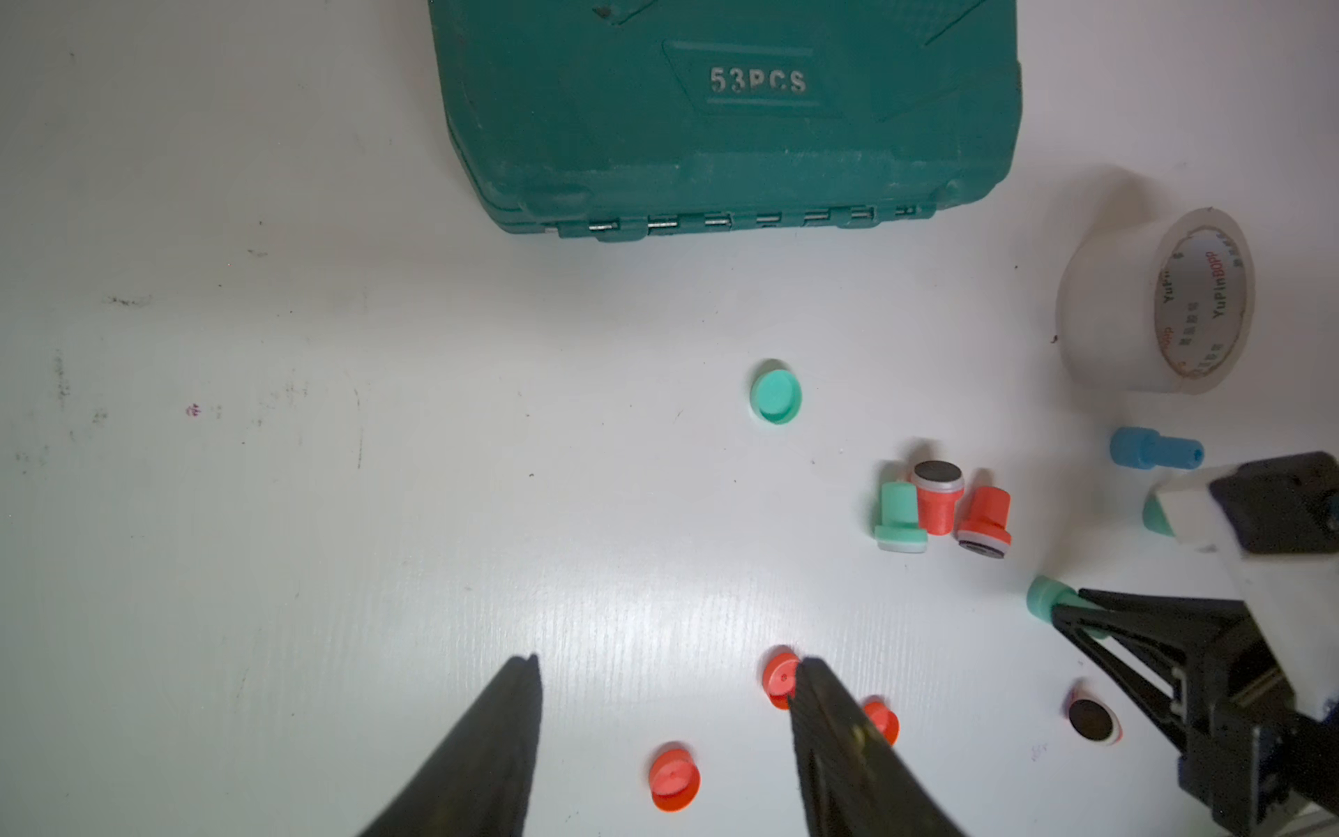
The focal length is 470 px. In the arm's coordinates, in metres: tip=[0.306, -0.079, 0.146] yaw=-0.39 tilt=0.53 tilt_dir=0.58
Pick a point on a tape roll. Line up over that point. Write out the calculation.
Tape roll: pixel (1153, 303)
Going straight down, the gripper lands at: (580, 520)
Error right in the picture ≈ 0.303 m
Error up in the picture ≈ 0.101 m
Picture right, in the arm's axes = (cos(yaw), sin(yaw)) = (cos(-0.39), sin(-0.39)) = (0.925, -0.380)
Picture up, in the arm's axes = (-sin(yaw), cos(yaw)) = (0.380, 0.925)
Move = error right · picture right + error up · picture up = 0.303 · (0.925, -0.380) + 0.101 · (0.380, 0.925) = (0.319, -0.022) m
Goal = tip + move = (0.306, -0.079) + (0.319, -0.022) = (0.625, -0.101) m
Length of the move = √(0.319² + (-0.022)²) = 0.320 m
Lined up before the move (within 0.02 m)? 0.320 ≥ 0.02, so no
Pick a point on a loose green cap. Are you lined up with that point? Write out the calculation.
Loose green cap: pixel (774, 395)
Going straight down, the gripper lands at: (580, 520)
Error right in the picture ≈ 0.100 m
Error up in the picture ≈ 0.054 m
Picture right, in the arm's axes = (cos(yaw), sin(yaw)) = (cos(-0.39), sin(-0.39)) = (0.925, -0.380)
Picture up, in the arm's axes = (-sin(yaw), cos(yaw)) = (0.380, 0.925)
Move = error right · picture right + error up · picture up = 0.100 · (0.925, -0.380) + 0.054 · (0.380, 0.925) = (0.113, 0.012) m
Goal = tip + move = (0.306, -0.079) + (0.113, 0.012) = (0.419, -0.067) m
Length of the move = √(0.113² + 0.012²) = 0.114 m
Lined up (within 0.02 m)? 0.114 ≥ 0.02, so no
